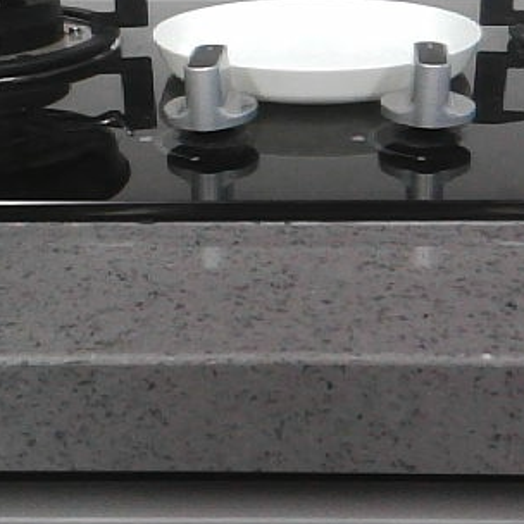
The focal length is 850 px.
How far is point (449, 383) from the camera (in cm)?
23.4
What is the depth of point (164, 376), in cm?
23.6
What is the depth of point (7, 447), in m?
0.246
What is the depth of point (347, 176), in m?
0.858
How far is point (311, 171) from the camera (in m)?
0.859
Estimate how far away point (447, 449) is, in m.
0.244
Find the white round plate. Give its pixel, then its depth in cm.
(266, 37), 55.8 cm
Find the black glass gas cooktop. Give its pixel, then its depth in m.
(211, 155), 0.360 m
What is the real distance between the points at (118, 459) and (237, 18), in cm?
36.1
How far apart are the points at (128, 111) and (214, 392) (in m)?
0.357
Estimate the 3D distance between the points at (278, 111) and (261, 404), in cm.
20.3
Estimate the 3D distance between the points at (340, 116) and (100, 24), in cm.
20.4
